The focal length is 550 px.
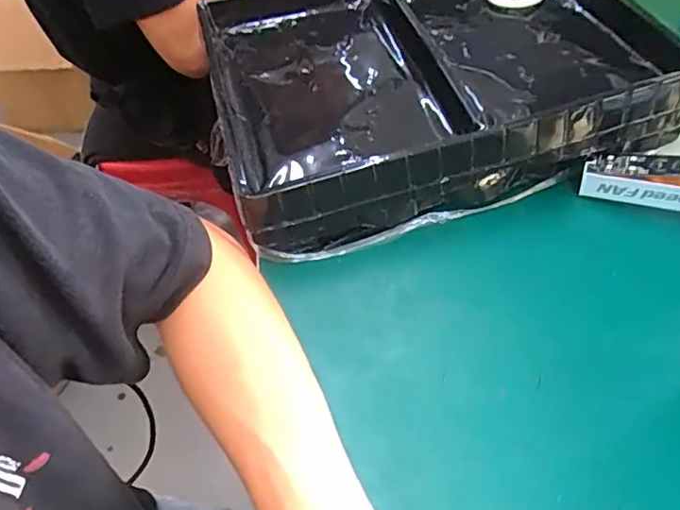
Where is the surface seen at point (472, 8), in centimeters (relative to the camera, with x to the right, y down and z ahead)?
(14.3, -26.4, 58.1)

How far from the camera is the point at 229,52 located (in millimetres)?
536

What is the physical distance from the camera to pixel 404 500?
0.33 m

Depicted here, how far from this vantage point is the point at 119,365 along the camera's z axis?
33.8 cm

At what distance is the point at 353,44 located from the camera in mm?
542

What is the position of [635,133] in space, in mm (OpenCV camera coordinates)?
(242, -99, 442)

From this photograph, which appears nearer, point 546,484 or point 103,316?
point 103,316

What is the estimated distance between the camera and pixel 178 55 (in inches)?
23.58

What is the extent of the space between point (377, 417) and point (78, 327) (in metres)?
0.19

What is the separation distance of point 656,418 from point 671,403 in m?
0.01

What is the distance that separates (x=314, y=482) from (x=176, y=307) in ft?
0.45

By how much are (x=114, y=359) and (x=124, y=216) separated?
0.284 ft

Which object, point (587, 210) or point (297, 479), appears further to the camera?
point (587, 210)

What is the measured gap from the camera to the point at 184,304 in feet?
1.15

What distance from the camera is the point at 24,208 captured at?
261mm

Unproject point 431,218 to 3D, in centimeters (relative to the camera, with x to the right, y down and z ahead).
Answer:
(7.4, -2.9, 44.2)

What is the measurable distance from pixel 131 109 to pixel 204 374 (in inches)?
24.40

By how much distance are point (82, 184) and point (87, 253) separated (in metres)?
0.04

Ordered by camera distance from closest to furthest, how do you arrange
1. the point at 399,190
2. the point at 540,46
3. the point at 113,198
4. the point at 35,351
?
1. the point at 35,351
2. the point at 113,198
3. the point at 399,190
4. the point at 540,46

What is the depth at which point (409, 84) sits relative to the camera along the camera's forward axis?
1.600ft

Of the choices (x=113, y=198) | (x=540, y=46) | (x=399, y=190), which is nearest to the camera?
(x=113, y=198)

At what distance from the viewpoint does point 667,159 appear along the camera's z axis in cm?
41.1

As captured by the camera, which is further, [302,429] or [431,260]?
[431,260]
